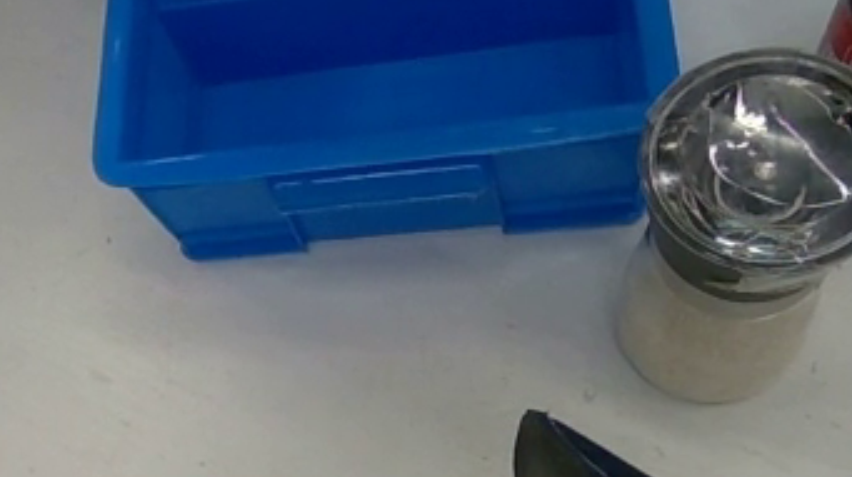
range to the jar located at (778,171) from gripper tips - 164 millimeters.
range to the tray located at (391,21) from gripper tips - 291 millimeters.
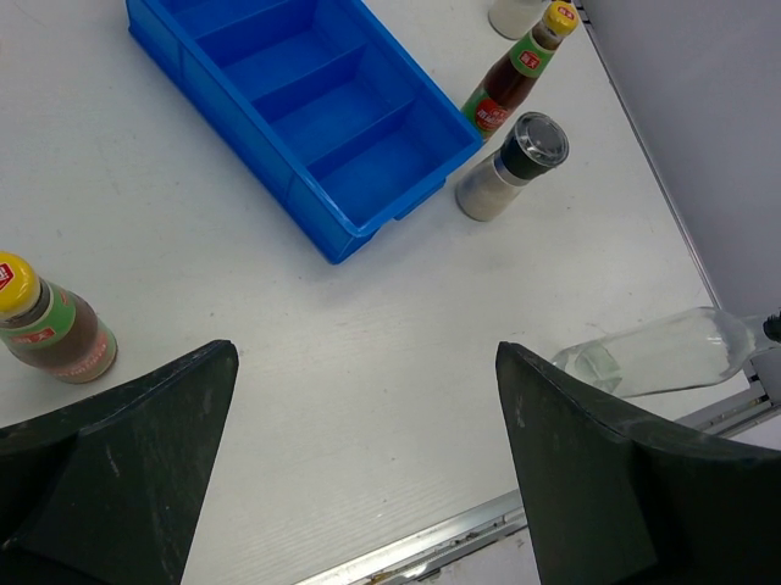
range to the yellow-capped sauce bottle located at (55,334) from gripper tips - 229 millimeters.
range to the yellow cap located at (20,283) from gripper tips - 196 millimeters.
